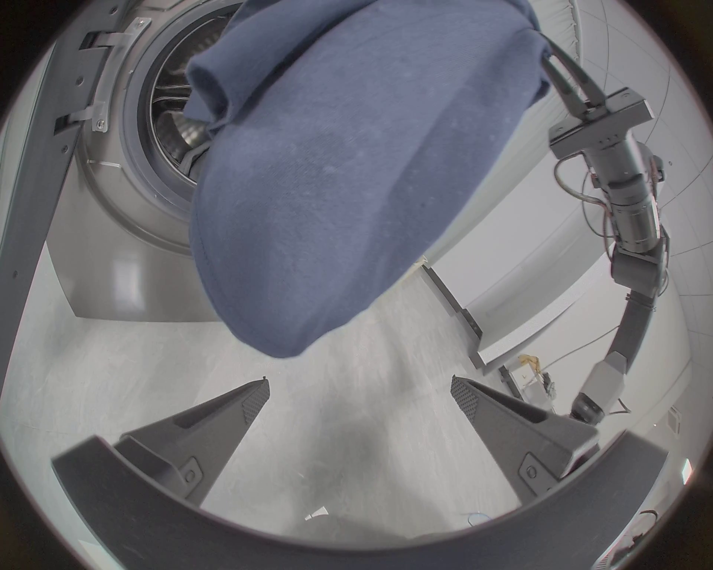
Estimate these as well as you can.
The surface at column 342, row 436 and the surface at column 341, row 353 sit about 274 millimetres from each other.
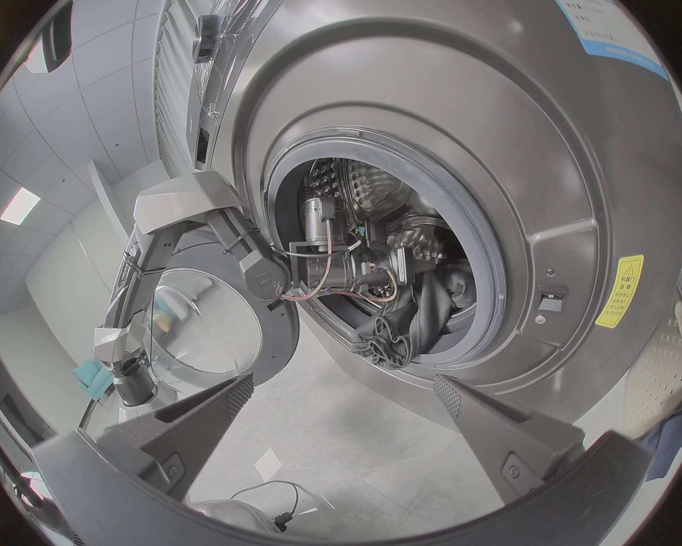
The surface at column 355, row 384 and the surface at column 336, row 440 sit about 193 millimetres from each other.
